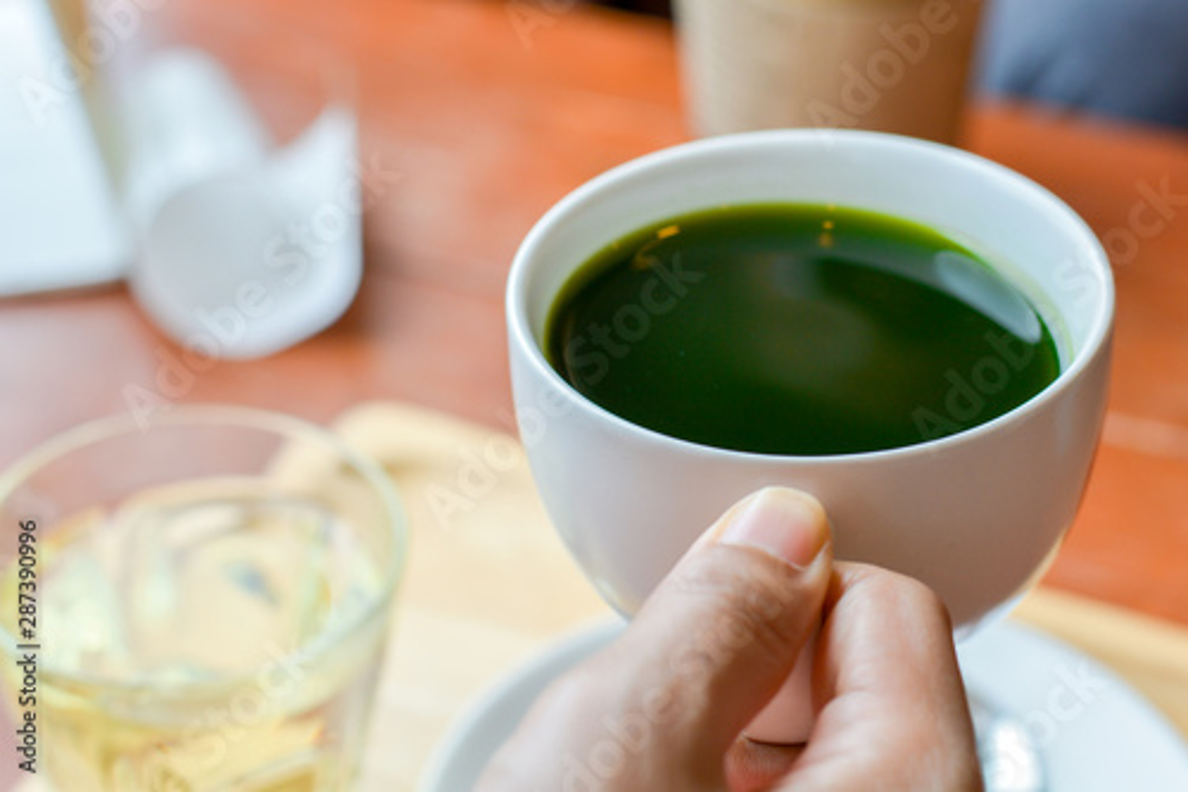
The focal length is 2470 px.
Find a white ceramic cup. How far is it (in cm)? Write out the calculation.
Pixel: (868, 498)
Endpoints: (512, 374), (1106, 379)
Size in pixels = sqrt((1106 - 512)^2 + (379 - 374)^2) = 594 px
Real size: about 9.1 cm
Distance from the camera = focal length * real size / size in pixels = 2470 * 9.1 / 594 = 37.8 cm
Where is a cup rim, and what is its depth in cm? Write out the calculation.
Pixel: (801, 139)
Endpoints: (512, 277), (1110, 291)
Size in pixels = sqrt((1110 - 512)^2 + (291 - 277)^2) = 598 px
Real size: about 9.4 cm
Distance from the camera = focal length * real size / size in pixels = 2470 * 9.4 / 598 = 38.8 cm
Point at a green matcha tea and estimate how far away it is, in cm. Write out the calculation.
Pixel: (799, 334)
Endpoints: (547, 324), (1056, 348)
Size in pixels = sqrt((1056 - 547)^2 + (348 - 324)^2) = 510 px
Real size: about 8.4 cm
Distance from the camera = focal length * real size / size in pixels = 2470 * 8.4 / 510 = 40.7 cm
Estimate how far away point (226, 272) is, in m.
0.60
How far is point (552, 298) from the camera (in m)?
0.41
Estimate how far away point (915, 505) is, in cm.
36.3
